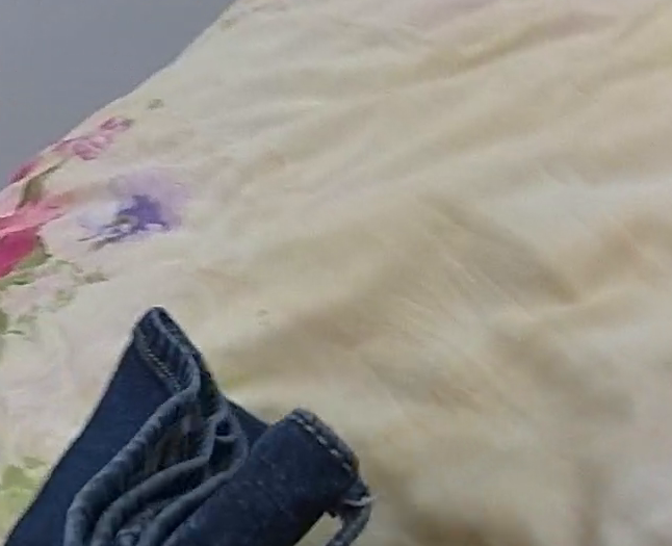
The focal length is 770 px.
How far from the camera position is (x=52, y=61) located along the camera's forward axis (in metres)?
1.70

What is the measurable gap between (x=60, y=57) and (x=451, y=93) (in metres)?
1.49

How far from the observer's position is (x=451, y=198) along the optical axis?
346mm

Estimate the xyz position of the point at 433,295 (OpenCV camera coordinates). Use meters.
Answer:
(0.040, 0.009, 0.323)

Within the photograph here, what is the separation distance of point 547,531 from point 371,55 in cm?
36.9

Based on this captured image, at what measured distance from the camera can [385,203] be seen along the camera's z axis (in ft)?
1.21

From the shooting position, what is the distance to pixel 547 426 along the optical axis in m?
0.26

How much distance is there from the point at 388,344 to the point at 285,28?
1.254 feet

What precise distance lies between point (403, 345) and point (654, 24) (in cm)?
23.6

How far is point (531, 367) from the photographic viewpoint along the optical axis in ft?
0.91

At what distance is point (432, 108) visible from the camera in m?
0.44

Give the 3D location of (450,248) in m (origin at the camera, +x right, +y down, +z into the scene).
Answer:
(0.049, -0.011, 0.329)

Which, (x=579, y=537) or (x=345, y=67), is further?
(x=345, y=67)

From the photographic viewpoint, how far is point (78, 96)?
1753mm

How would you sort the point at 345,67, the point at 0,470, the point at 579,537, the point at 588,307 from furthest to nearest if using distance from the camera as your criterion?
the point at 345,67 > the point at 0,470 > the point at 588,307 > the point at 579,537

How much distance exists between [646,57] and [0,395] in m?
0.41

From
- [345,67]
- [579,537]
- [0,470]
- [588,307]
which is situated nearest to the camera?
[579,537]

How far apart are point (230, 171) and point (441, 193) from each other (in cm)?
19.3

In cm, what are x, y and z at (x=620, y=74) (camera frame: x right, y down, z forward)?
(14.6, -10.3, 36.8)

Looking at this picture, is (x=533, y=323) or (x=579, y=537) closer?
(x=579, y=537)

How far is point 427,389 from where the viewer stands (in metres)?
0.30

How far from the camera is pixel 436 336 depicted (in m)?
0.31

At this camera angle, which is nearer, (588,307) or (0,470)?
(588,307)
